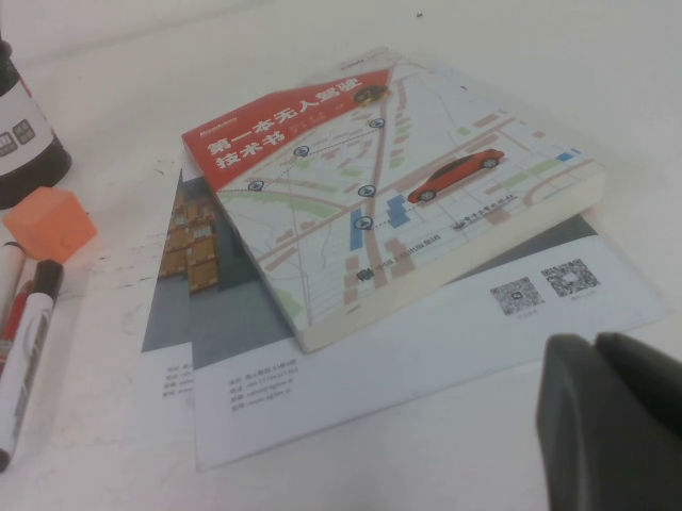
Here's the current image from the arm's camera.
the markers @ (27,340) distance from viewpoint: 37 cm
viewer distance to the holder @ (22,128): 52 cm
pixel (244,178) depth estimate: 43 cm
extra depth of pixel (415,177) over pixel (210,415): 8 cm
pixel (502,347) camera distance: 29 cm
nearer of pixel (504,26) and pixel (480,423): pixel (480,423)
